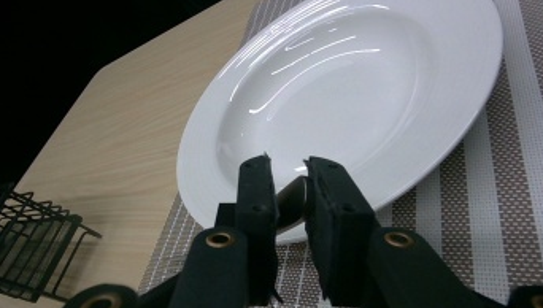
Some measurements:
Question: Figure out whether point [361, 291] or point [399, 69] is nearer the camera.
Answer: point [361, 291]

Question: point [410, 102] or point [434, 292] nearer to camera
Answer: point [434, 292]

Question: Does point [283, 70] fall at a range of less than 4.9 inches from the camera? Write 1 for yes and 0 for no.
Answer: 0

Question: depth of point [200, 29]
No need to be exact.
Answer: roughly 21 inches

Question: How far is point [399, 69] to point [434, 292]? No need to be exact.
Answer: roughly 7 inches

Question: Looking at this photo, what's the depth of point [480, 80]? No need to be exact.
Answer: roughly 6 inches

